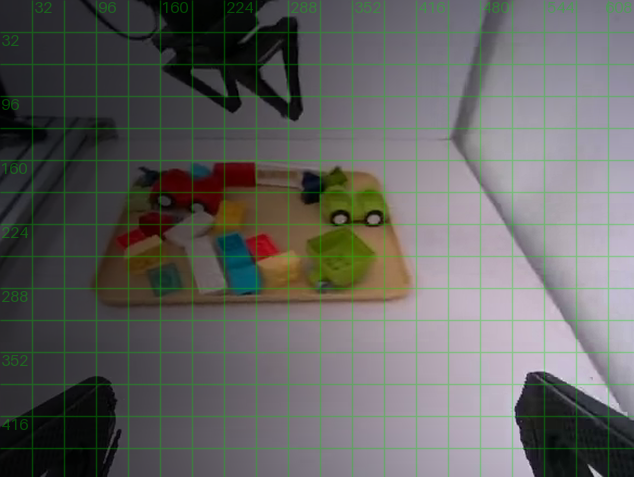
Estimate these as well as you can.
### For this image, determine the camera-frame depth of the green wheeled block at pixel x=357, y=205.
around 0.611 metres

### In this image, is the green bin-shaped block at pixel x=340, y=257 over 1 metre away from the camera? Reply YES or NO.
NO

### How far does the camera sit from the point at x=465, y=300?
around 0.520 metres

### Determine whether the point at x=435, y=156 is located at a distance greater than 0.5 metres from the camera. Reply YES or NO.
YES

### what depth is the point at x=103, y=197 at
around 0.637 metres

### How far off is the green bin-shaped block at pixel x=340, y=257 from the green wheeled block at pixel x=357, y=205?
around 0.114 metres

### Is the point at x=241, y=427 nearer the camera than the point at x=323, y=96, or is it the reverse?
the point at x=241, y=427

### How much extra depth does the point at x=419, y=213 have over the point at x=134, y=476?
around 0.297 metres

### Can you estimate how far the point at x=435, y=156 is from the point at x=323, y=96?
around 0.231 metres

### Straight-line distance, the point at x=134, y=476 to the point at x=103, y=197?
around 0.422 metres

